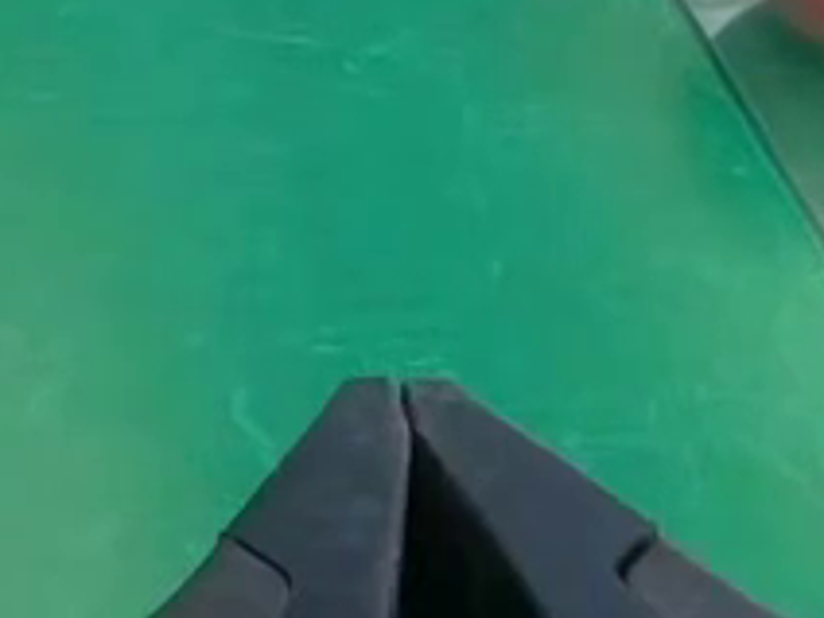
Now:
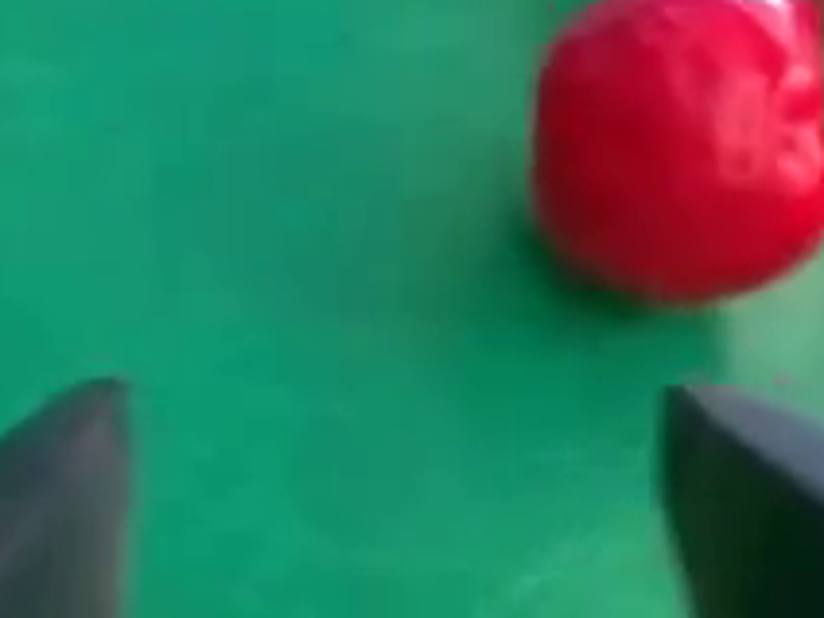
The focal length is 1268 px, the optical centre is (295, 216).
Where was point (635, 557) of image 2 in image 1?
[447, 42]
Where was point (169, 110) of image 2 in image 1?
out of view
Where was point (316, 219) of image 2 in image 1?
out of view
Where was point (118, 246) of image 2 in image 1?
out of view
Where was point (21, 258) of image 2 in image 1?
out of view
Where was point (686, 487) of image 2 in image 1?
on the gripper
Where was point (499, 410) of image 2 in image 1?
out of view
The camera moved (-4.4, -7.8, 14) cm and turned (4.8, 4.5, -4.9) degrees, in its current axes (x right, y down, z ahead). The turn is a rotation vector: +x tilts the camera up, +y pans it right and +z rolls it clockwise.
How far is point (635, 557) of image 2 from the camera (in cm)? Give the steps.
In image 1: (447, 42)
Lens distortion: small
With the camera's turn undone = (447, 42) rotated by (-4.8, -4.5, 4.9) degrees = (356, 159)
Shift in y = 159 - 557 = -398 px
Pixels from centre = 159 - 216 = -57 px
Depth = (focal length × move down - pixels from centre × move ahead) / shift = (1268 × (-7.8) - (-57) × 14) / (-398) = (-9890.4 - (-798)) / (-398) = -9092.4 / (-398) = 22.8 cm
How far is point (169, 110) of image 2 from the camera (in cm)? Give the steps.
In image 1: out of view, so can't triangulate
Estimated depth ≈ 29.8 cm
